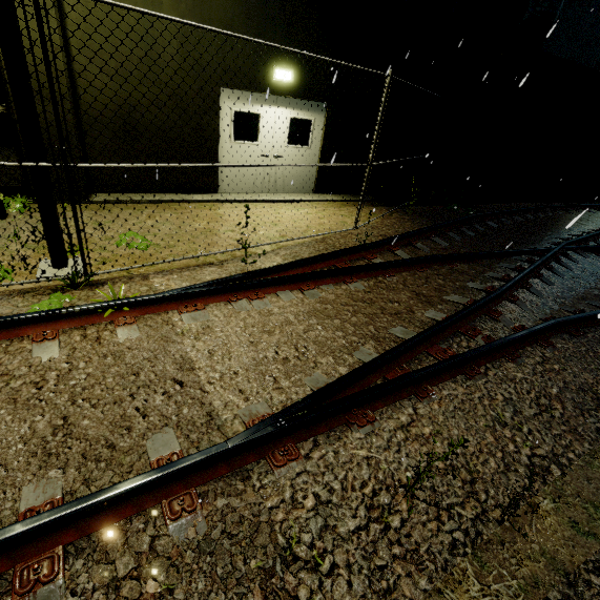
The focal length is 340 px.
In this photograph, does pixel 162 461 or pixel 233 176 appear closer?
pixel 162 461

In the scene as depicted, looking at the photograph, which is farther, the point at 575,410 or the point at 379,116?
the point at 379,116

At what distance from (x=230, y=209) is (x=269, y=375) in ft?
19.2

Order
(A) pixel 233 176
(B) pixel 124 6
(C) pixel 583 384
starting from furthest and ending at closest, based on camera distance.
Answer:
1. (A) pixel 233 176
2. (C) pixel 583 384
3. (B) pixel 124 6

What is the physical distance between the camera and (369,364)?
320cm

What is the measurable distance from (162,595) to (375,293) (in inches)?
157

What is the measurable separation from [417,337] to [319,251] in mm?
2870

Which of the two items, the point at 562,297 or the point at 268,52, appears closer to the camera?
the point at 562,297

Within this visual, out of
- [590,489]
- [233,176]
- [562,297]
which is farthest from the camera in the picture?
[233,176]

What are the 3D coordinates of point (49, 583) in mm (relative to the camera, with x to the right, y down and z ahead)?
(-1251, 1410, 1698)

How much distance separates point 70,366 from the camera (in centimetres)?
296

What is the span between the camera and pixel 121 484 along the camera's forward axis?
197 centimetres

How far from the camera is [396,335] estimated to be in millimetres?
4065

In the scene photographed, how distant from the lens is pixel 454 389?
340 centimetres

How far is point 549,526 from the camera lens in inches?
101

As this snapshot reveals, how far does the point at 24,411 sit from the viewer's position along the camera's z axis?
2.51 metres

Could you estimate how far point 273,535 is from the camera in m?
2.10

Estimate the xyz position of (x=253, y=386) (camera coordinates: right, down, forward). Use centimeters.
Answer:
(-43, 77, 307)

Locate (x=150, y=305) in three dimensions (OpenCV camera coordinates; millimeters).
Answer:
(-1682, 51, 3723)

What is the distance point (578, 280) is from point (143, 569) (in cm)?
794

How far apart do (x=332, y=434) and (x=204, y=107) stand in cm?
782

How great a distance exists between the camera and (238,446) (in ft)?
7.58

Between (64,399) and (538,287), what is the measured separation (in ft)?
22.3
